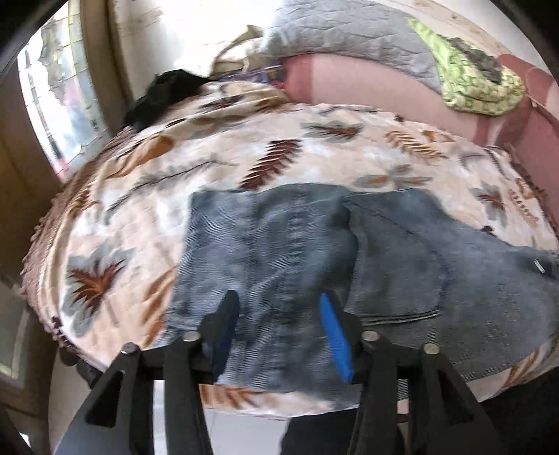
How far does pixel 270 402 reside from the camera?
150 millimetres

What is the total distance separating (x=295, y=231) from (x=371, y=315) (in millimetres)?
89

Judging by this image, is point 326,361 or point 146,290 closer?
point 326,361

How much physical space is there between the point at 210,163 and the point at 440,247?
0.341 meters

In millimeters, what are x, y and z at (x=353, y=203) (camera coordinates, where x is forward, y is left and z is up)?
(199, -73, 36)

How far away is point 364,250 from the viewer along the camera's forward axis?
159mm

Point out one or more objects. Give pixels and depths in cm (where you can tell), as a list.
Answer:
- grey quilted pillow (349, 31)
- faded blue-grey denim pants (401, 252): 18.2 cm
- green patterned cloth (471, 83)

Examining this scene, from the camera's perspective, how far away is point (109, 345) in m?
0.156

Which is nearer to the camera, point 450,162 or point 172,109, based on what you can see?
point 450,162

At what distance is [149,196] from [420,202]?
14.90 inches

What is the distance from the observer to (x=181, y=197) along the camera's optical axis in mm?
264

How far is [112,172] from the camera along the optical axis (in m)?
0.327

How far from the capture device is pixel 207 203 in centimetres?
19.2

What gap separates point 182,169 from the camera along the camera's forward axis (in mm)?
308

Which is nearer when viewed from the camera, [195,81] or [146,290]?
[146,290]

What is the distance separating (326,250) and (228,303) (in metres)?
0.086

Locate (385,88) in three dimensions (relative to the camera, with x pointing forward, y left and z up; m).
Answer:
(0.474, -0.328, 0.466)

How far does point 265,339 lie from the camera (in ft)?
0.454
